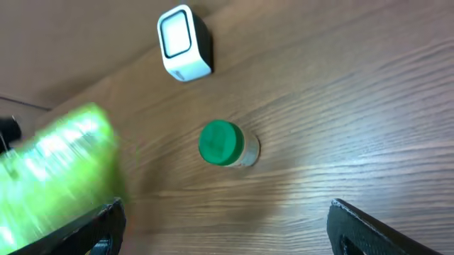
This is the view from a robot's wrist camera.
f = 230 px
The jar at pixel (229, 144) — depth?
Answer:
31.9cm
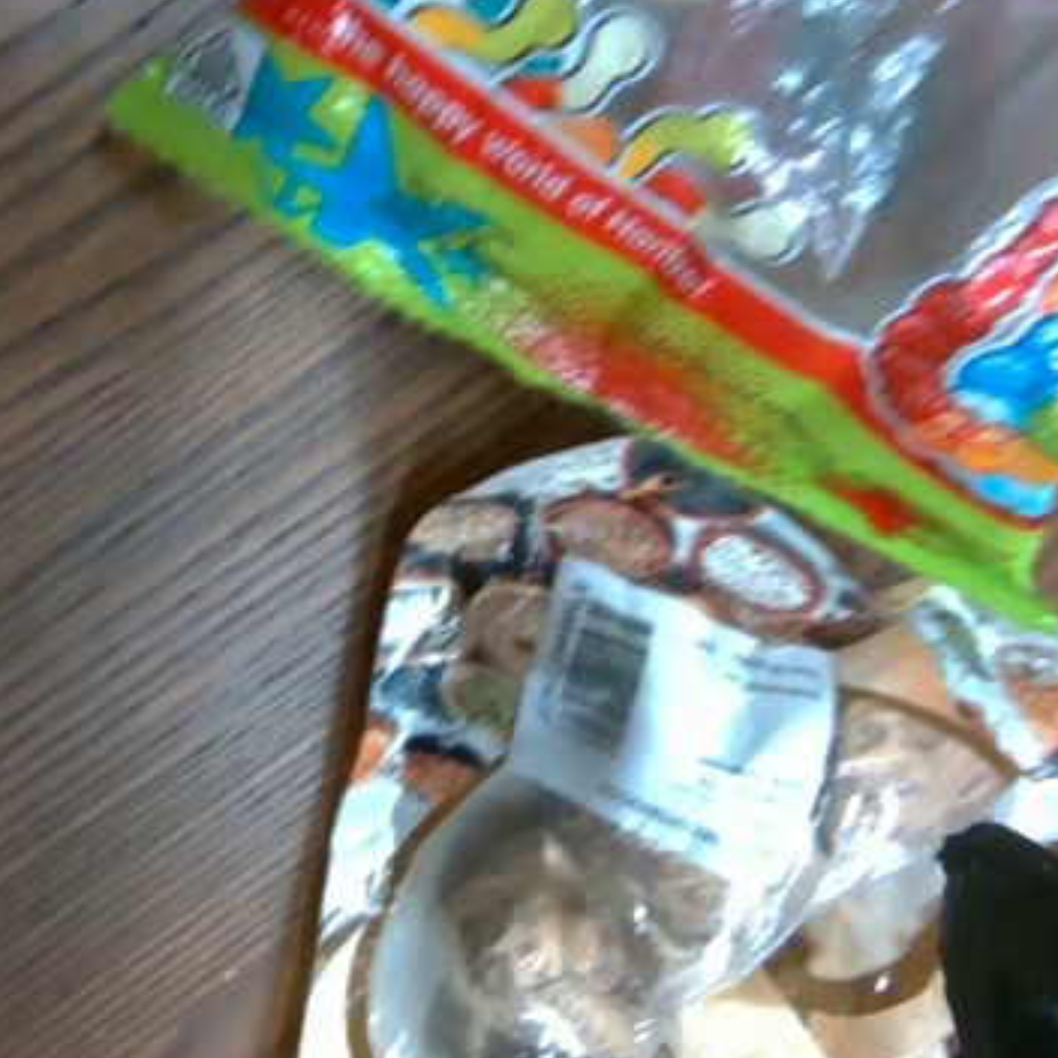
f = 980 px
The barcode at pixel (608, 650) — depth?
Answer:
15.3cm
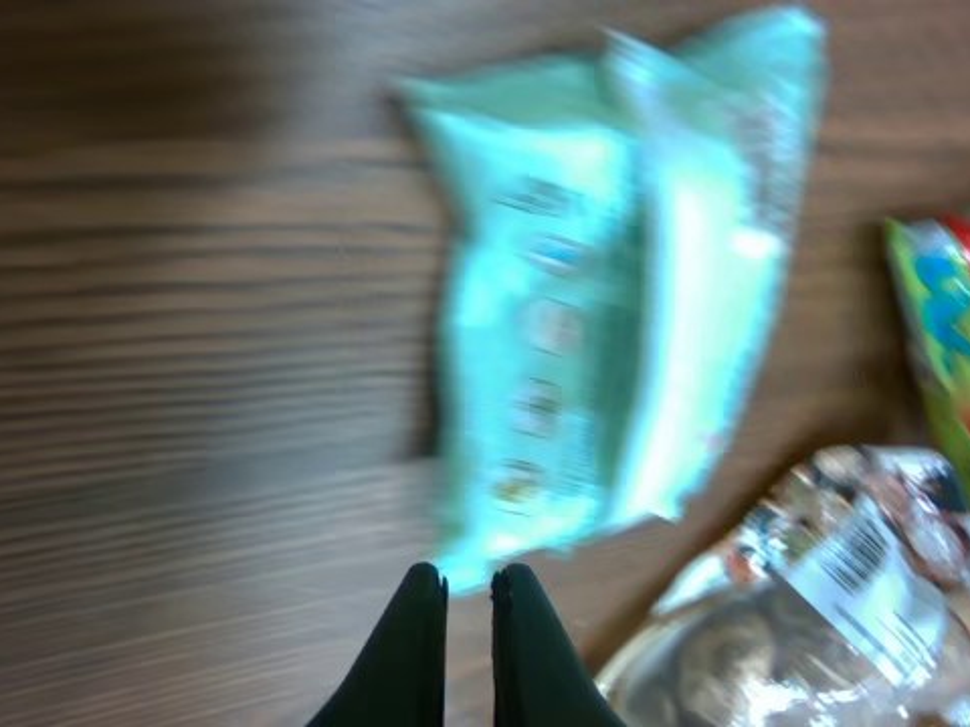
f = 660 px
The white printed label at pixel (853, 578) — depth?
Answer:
21.1cm
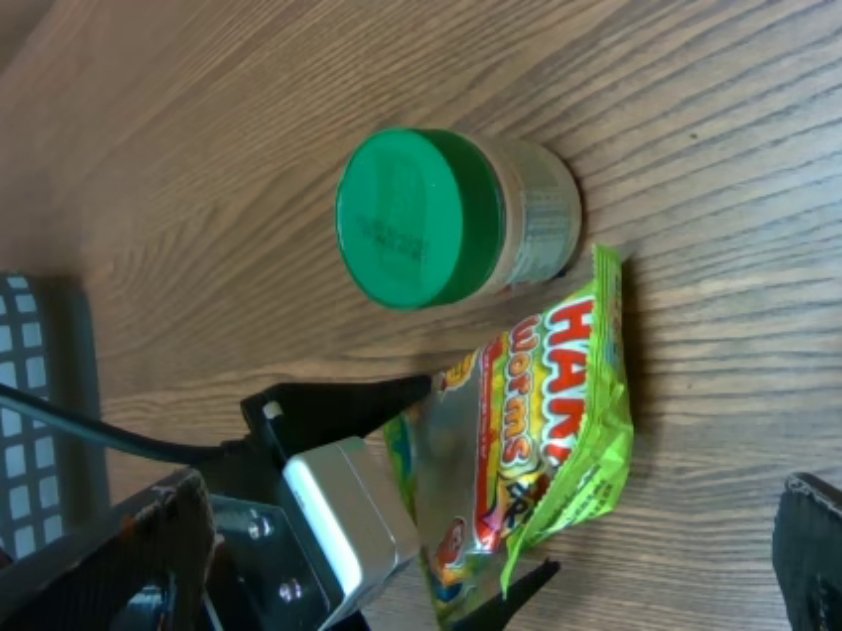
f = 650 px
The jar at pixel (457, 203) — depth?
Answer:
21.4cm
